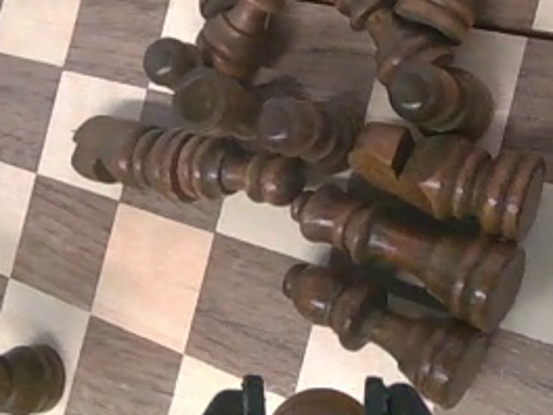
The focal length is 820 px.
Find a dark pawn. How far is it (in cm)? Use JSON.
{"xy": [438, 353], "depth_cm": 15.0}
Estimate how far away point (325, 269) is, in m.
0.171
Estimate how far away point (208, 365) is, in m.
0.192
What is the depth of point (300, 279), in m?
0.170
